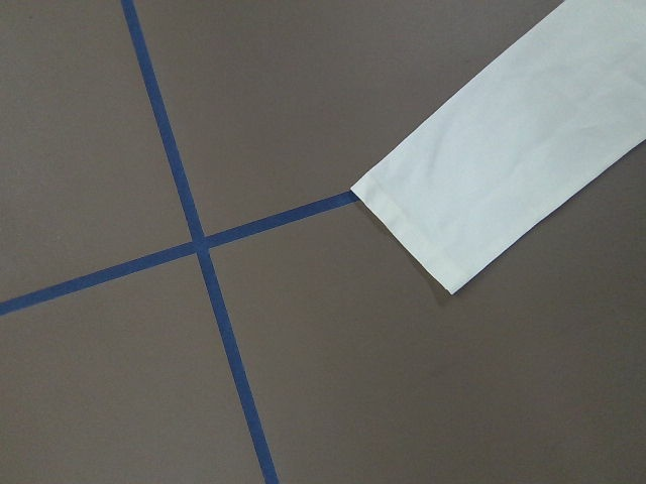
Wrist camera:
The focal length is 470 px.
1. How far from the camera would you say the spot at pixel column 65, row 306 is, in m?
0.371 metres
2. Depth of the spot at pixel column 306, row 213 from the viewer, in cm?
38.1 centimetres
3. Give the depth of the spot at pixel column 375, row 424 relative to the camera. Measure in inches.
14.3 inches
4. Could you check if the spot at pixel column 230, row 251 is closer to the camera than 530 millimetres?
yes
